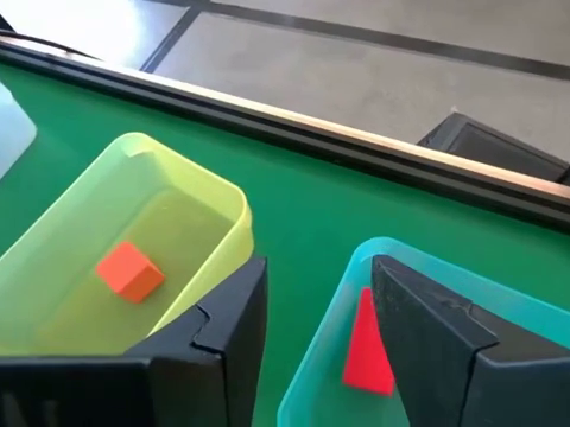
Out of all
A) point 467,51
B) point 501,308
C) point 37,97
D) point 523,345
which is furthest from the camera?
point 467,51

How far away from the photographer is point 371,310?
25.5cm

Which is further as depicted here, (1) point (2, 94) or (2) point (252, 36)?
(2) point (252, 36)

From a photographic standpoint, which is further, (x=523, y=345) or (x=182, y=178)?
(x=182, y=178)

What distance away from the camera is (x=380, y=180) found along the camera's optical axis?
344mm

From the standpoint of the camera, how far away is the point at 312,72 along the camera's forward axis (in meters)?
1.620

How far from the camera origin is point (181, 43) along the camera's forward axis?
185.8cm

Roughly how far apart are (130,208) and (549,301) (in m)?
0.343

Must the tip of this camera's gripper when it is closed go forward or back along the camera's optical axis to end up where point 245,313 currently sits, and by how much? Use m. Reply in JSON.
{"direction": "back", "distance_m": 0.039}

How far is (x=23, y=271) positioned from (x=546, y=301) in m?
0.384

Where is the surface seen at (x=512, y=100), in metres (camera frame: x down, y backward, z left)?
(-0.430, -1.420, -0.862)

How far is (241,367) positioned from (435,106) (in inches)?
61.48

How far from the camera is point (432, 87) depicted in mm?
1492

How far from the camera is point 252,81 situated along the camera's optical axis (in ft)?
5.445

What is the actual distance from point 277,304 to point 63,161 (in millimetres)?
283

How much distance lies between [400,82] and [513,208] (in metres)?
1.362

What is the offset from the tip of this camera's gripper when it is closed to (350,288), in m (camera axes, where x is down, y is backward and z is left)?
(0.035, -0.154, -0.033)

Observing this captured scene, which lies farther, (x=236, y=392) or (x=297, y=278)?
(x=297, y=278)

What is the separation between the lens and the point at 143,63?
1.754m

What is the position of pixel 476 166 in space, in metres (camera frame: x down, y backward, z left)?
(-0.041, -0.327, -0.166)

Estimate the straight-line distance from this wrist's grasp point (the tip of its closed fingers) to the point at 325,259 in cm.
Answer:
21.1

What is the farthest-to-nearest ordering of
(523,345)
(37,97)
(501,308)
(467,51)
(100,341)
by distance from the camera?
(467,51) → (37,97) → (100,341) → (501,308) → (523,345)

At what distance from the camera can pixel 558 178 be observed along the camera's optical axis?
31.7 cm

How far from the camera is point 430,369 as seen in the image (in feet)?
0.241

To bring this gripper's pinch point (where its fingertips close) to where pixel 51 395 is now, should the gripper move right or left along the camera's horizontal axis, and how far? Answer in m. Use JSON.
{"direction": "left", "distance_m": 0.033}

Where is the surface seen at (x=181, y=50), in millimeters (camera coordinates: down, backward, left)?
(-782, -1827, 496)

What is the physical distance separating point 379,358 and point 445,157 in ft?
0.613
